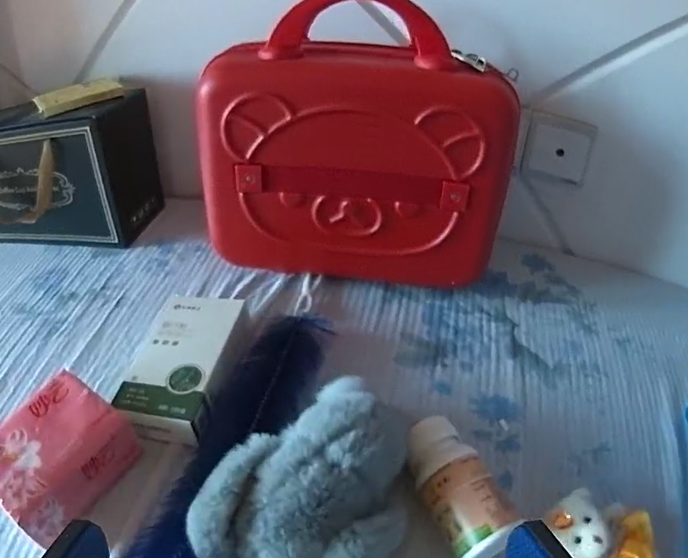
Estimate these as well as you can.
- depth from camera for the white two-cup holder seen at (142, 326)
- The camera can't see the white two-cup holder from here.
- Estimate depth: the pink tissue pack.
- 10.7 inches
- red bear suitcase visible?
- Yes
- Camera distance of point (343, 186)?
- 16.9 inches
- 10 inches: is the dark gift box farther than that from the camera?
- Yes
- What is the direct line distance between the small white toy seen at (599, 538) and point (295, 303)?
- 13.8 inches
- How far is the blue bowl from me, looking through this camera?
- I can't find the blue bowl in this picture.
